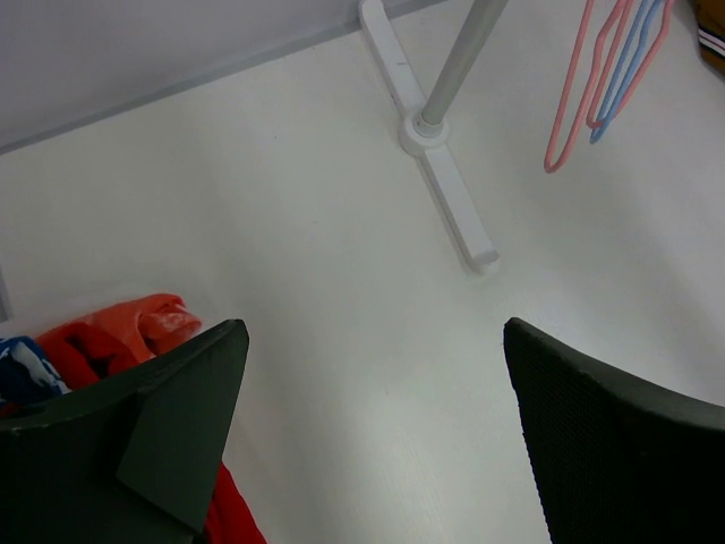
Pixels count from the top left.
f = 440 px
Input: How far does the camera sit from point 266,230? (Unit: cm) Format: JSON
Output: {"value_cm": 51.2}
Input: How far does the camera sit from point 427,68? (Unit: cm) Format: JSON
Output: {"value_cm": 55.7}
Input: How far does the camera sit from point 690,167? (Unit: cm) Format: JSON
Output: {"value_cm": 54.3}
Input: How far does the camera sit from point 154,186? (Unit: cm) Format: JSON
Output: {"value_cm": 51.8}
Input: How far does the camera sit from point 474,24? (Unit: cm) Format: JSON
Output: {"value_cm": 35.3}
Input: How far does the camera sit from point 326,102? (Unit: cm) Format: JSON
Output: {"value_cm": 54.4}
